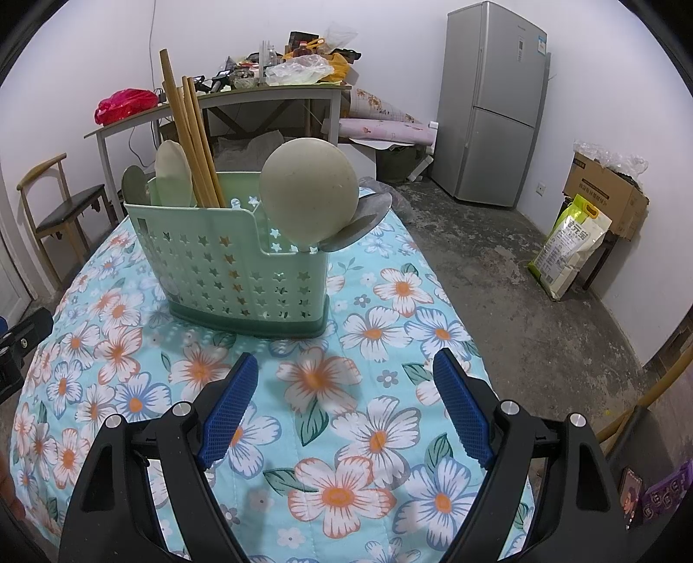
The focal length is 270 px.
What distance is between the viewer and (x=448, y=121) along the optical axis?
1666 mm

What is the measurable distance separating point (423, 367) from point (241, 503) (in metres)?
0.192

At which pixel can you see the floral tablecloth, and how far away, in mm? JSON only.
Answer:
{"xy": [372, 433], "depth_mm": 183}

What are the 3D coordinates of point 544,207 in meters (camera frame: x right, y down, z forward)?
(1.566, -0.612, 1.575)

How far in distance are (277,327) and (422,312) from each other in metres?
0.151

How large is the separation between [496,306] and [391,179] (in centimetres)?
134.3

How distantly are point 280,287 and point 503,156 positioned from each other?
2.063m

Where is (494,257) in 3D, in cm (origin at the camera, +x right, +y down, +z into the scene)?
(83.6, -15.9, 130.0)

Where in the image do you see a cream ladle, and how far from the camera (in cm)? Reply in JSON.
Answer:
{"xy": [310, 195], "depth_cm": 12.9}

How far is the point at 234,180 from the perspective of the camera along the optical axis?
202mm

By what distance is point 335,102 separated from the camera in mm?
786

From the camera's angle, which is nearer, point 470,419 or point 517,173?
point 470,419

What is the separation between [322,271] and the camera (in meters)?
0.210

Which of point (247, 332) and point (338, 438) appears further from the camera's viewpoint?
point (247, 332)

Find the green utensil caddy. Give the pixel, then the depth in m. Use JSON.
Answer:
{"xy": [234, 264], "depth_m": 0.192}

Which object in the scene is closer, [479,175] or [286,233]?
[286,233]

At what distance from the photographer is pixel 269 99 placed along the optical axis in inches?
29.41

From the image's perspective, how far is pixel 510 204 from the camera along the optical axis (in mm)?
1835

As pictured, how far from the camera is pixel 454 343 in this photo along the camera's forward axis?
25.1cm

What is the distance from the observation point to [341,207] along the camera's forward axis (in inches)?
5.32
